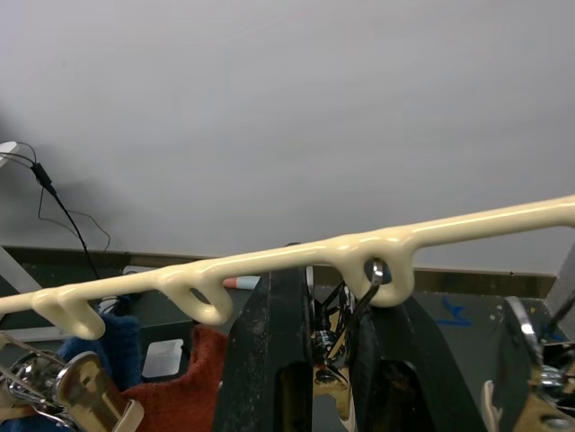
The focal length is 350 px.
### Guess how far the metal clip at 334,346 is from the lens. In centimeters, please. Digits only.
7.4

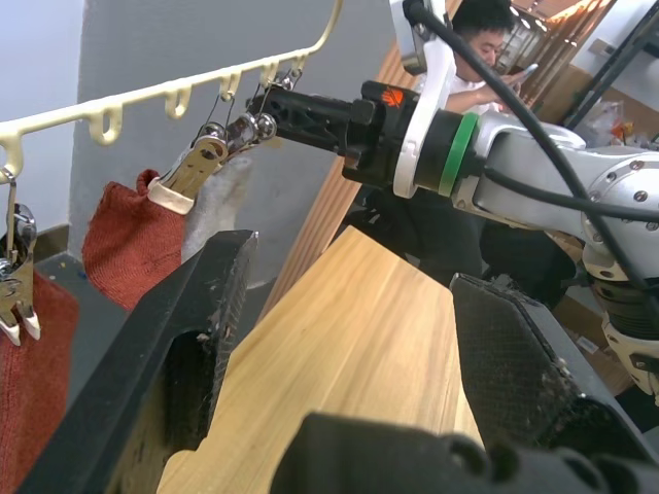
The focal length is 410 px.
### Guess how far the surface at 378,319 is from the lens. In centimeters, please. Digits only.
49.2

